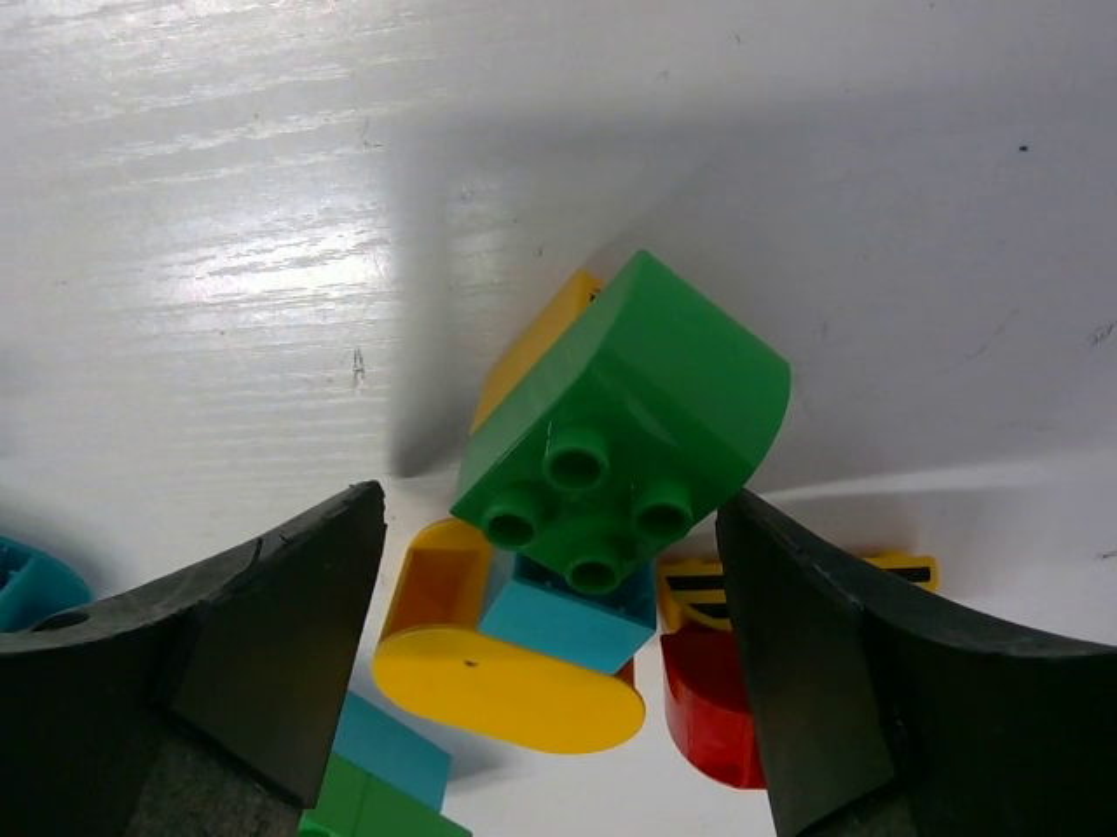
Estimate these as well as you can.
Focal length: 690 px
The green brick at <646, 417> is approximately 48 millimetres in width.
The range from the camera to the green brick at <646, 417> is 97 millimetres.
